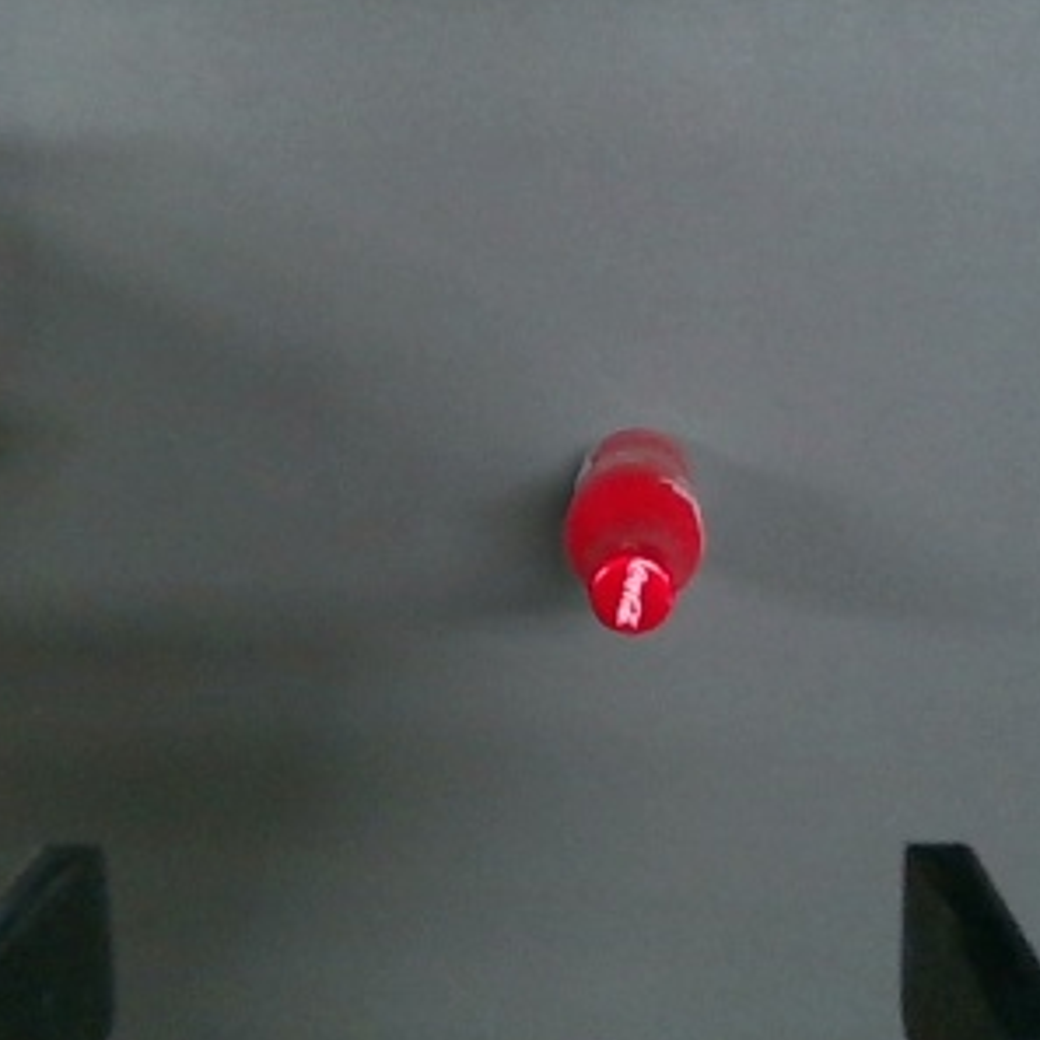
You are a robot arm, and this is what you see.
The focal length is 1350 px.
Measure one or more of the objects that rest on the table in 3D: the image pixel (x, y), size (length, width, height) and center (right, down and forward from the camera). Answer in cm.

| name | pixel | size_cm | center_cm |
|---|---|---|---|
| red bottle | [635, 523] | [4.8, 3.8, 18.8] | [4.2, -0.4, 51.8] |

